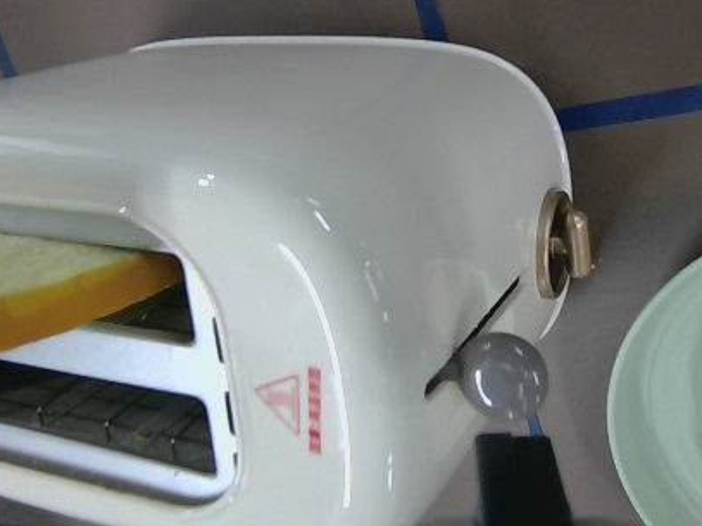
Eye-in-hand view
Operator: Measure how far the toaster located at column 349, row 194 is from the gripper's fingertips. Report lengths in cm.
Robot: ~7.3 cm
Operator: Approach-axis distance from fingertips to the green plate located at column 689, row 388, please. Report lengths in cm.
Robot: ~17.4 cm
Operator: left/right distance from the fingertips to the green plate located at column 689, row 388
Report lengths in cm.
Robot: Right 8.6 cm
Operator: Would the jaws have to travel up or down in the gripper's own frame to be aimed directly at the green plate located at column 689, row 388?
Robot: Down
